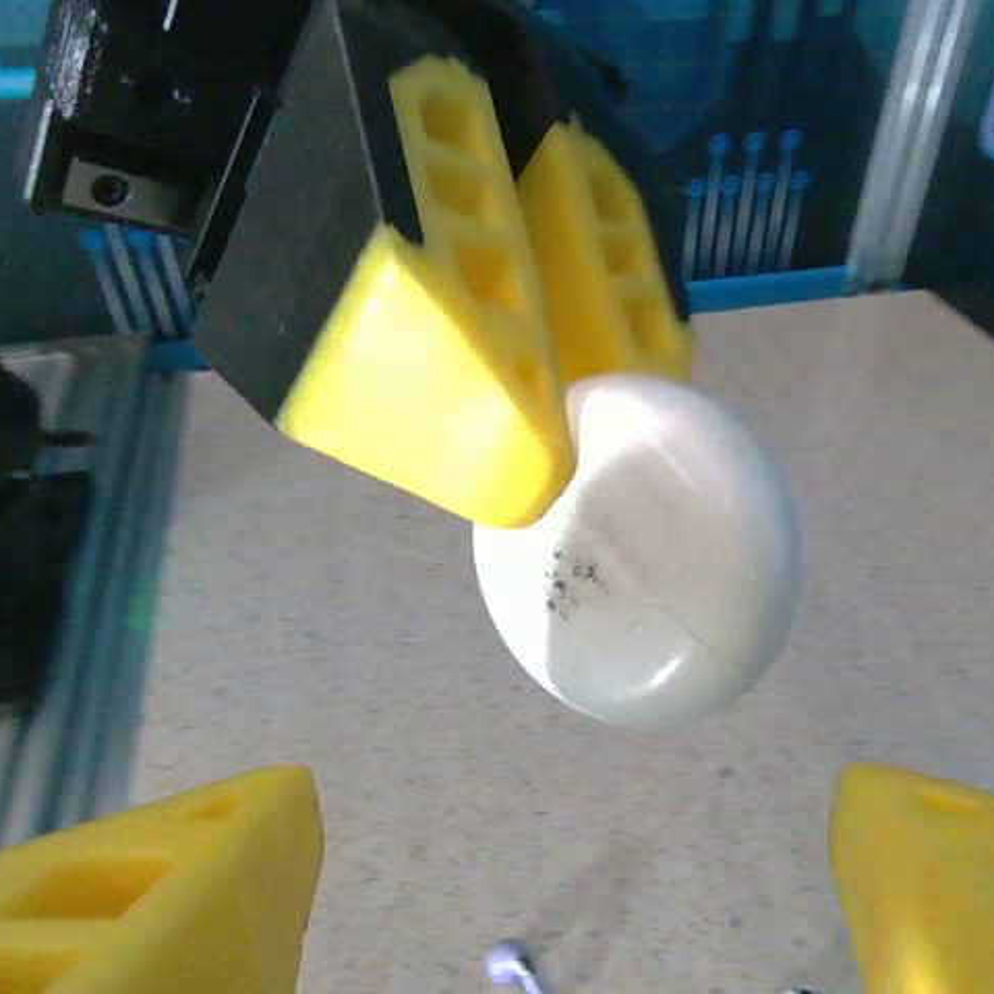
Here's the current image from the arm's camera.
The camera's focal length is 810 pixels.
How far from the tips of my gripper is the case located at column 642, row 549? The case located at column 642, row 549 is 32 mm away.
